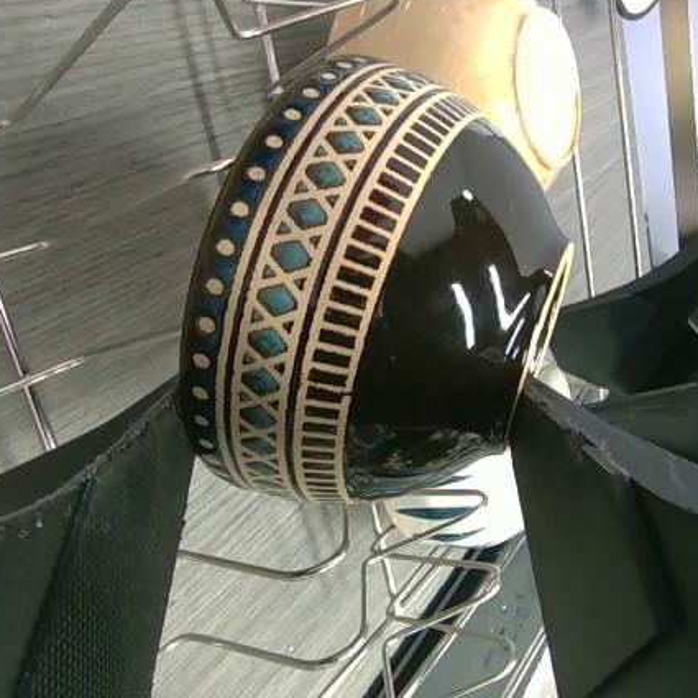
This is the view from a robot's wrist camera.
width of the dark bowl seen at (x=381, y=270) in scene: 7 cm
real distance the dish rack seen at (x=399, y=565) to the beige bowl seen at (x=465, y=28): 25 cm
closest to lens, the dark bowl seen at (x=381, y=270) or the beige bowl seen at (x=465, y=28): the dark bowl
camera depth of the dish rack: 33 cm
